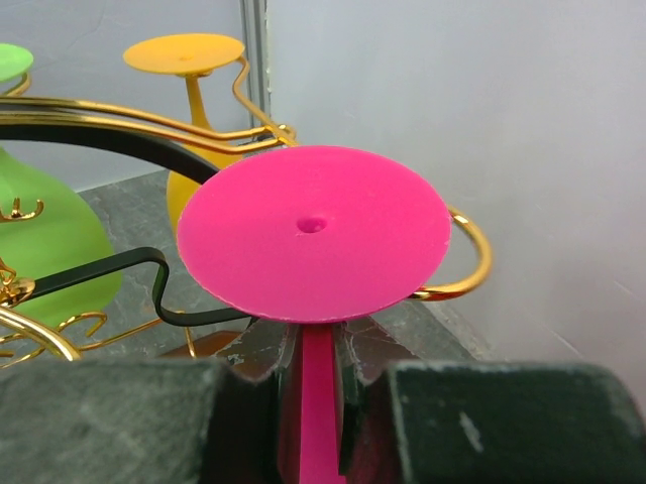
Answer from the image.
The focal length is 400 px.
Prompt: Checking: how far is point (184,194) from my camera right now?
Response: 11.4 inches.

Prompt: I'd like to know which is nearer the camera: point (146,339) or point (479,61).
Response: Point (479,61).

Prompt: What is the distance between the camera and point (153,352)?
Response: 15.1 inches.

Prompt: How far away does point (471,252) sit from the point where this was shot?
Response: 14.2 inches.

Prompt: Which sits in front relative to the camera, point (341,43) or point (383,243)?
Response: Point (383,243).

